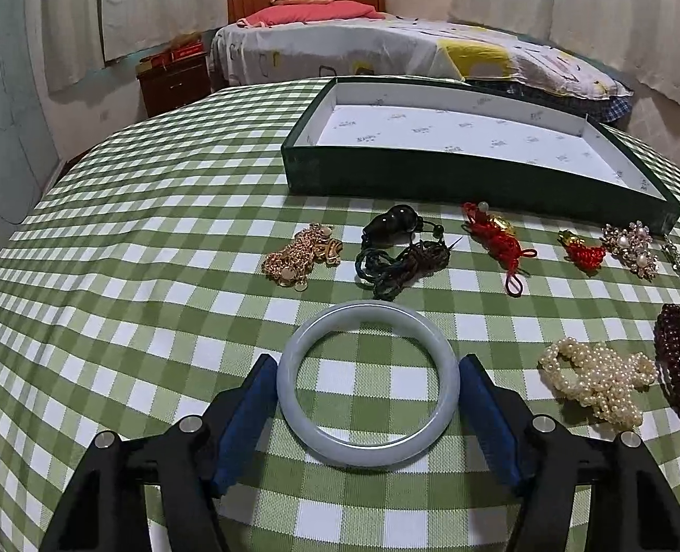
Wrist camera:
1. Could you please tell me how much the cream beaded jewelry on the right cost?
I'm sorry, but I can't tell its price from a photo.
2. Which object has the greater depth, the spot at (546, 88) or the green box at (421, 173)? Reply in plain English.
Probably the spot at (546, 88).
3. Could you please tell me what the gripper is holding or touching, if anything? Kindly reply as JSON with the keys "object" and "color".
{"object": "round bangle", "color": "pale grey-white"}
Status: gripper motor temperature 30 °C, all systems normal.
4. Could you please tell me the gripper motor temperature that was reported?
30 °C
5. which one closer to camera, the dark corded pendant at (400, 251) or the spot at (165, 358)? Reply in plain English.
Looks like the spot at (165, 358).
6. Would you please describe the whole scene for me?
A two-fingered gripper is at a pale round bangle on a green and white checked cloth. Several pieces of jewelry and corded ornaments lie around it, with an open, shallow dark green box behind them. In the background there is a bed with a patterned cover and a red pillow, next to a small wooden cabinet.
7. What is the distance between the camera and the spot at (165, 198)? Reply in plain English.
22.5 cm, roughly.
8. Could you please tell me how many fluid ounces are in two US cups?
16 US fluid ounces
